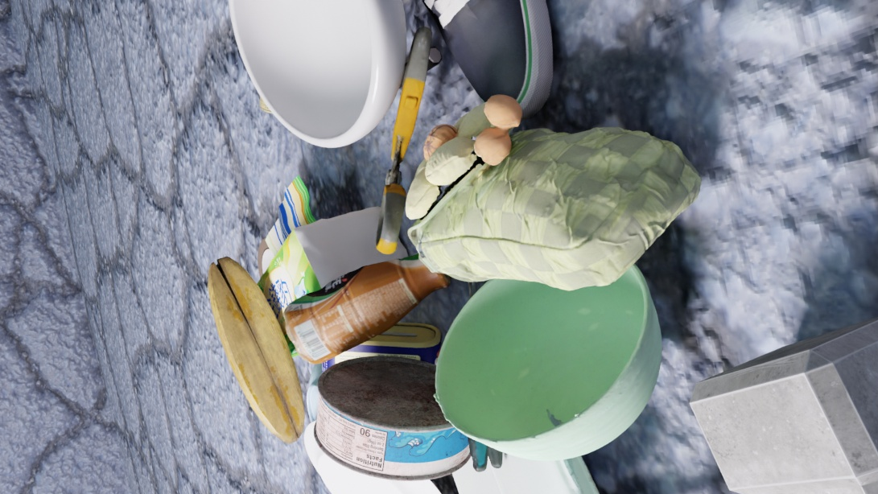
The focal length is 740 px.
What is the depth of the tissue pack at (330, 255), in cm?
76.3
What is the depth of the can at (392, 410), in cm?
59.4
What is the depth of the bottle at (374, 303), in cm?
62.0
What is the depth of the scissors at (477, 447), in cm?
55.4
